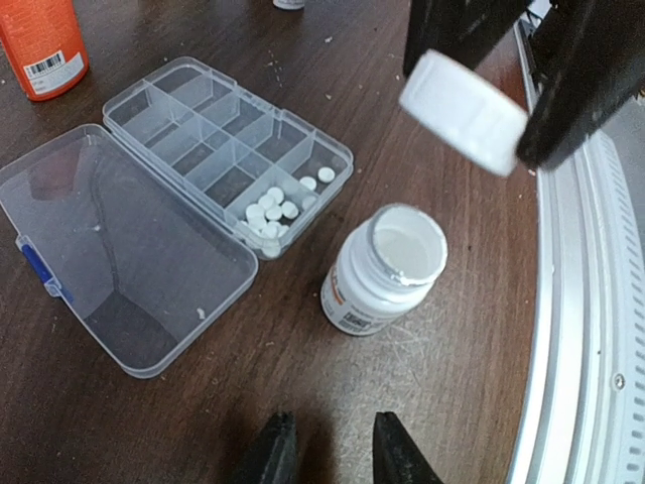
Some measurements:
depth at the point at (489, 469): 120 mm
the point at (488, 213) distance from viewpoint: 183 mm
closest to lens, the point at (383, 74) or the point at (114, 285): the point at (114, 285)
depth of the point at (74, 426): 96 mm
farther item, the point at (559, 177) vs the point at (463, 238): the point at (559, 177)
